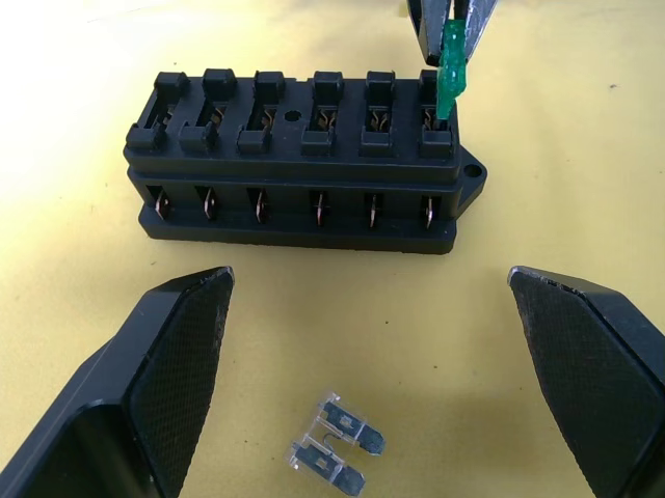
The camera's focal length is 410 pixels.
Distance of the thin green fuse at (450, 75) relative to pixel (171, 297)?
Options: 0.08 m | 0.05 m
0.08 m
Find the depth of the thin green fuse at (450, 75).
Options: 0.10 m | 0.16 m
0.10 m
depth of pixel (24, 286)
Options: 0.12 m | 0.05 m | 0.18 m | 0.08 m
0.12 m
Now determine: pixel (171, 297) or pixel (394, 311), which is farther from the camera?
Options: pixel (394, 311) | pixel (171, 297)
pixel (394, 311)
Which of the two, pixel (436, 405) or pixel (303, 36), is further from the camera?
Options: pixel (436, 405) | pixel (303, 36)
pixel (303, 36)
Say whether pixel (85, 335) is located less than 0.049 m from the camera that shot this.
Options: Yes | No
No
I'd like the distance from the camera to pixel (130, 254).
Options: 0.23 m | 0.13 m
0.13 m
